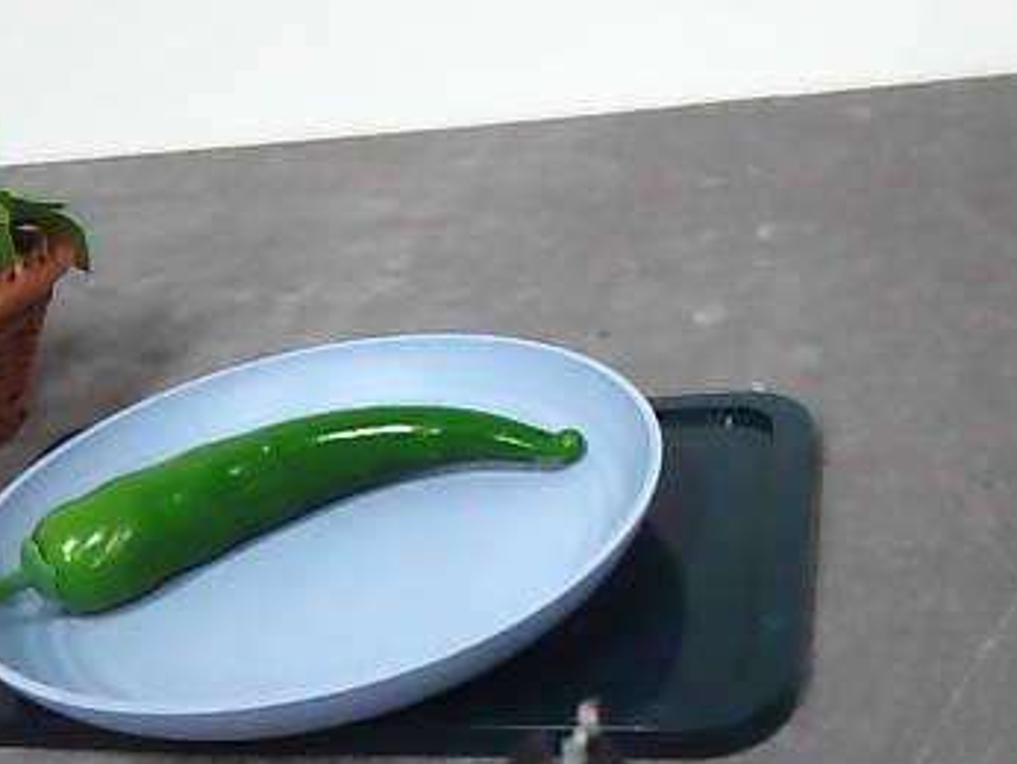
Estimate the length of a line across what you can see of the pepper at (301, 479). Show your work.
True span ≈ 15.0 cm
Endpoints: (3, 573), (503, 417)
Span in the image = √((503 − 3)² + (573 − 417)²) = 524 px
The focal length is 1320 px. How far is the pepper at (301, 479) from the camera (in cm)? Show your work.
Distance from the camera = focal length × true span / span in the image = 1320 × 15.0 / 524 = 37.8 cm
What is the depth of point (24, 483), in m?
0.400
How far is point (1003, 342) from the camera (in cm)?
45.0
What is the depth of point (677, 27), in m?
0.712
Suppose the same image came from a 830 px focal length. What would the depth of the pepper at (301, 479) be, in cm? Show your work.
Distance from the camera = focal length × true span / span in the image = 830 × 15.0 / 524 = 23.8 cm
